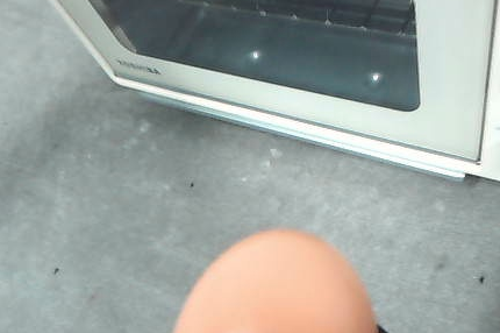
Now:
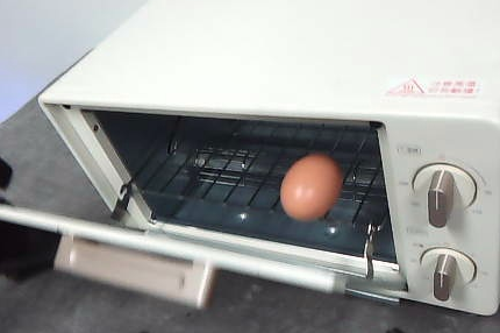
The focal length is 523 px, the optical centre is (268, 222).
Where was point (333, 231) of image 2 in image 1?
[376, 78]
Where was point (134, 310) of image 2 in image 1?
[126, 176]
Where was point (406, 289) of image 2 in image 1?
[477, 162]
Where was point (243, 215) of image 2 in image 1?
[256, 54]
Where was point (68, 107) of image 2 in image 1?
out of view
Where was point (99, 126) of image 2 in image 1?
out of view
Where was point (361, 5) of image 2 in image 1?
out of view
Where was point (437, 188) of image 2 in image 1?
out of view
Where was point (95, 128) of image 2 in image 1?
out of view
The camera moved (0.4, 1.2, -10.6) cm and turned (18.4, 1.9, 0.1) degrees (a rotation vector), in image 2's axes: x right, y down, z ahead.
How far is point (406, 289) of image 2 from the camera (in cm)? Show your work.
Same point in image 1: (477, 162)
Lens distortion: small
Corrected for the turn = (477, 162) rotated by (-18.4, -1.9, -0.1) degrees = (460, 331)
Disparity in x = 460 - 406 = 54 px
Pixels from centre = 460 - 268 = 192 px
Depth = (focal length * move right - pixels from centre * move ahead) / disparity = (523 * 0.4 - 192 * (-10.6)) / 54 = (209.2 - (-2035.2)) / 54 = 2244.4 / 54 = 41.6 cm
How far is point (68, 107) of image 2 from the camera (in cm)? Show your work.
Same point in image 1: out of view, so can't triangulate
Depth by eye: about 43.1 cm
